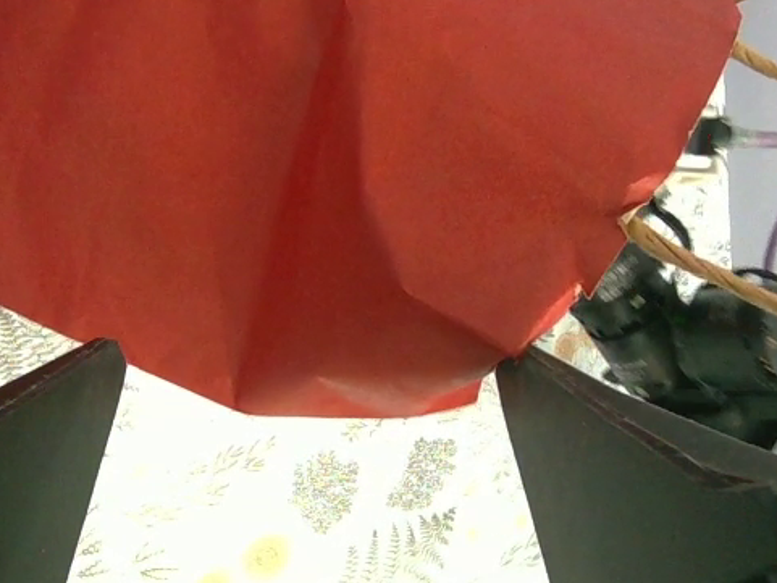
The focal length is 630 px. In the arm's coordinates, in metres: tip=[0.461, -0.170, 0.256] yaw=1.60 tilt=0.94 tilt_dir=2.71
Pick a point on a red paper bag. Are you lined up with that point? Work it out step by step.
Red paper bag: at (310, 138)
Where the gripper would land if lowered vertically: (280, 341)
Error right in the picture ~ 0.009 m
Error up in the picture ~ 0.052 m
Picture right, in the arm's axes = (cos(yaw), sin(yaw)) = (cos(1.60), sin(1.60)) = (-0.029, 1.000)
Picture up, in the arm's axes = (-sin(yaw), cos(yaw)) = (-1.000, -0.029)
Move = error right * picture right + error up * picture up = 0.009 * (-0.029, 1.000) + 0.052 * (-1.000, -0.029) = (-0.052, 0.007) m
Target = tip + move = (0.461, -0.170) + (-0.052, 0.007) = (0.409, -0.163) m
Distance to move = sqrt((-0.052)**2 + 0.007**2) = 0.052 m
Lined up (within 0.02 m)? 0.052 >= 0.02, so no
